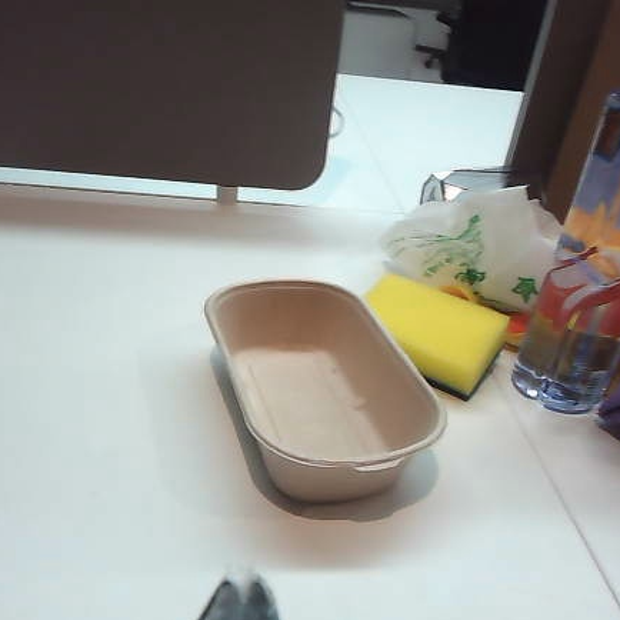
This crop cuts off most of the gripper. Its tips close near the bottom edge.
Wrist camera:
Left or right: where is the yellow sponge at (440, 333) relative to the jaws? right
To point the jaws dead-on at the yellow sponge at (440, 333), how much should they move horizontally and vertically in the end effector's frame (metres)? 0.102 m to the right; 0.153 m down
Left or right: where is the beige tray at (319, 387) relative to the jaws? right
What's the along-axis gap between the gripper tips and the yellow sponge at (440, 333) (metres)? 0.332 m
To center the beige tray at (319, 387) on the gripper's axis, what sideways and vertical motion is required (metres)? 0.017 m to the right; 0.177 m down
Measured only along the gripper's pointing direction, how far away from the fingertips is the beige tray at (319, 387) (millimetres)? 298 mm
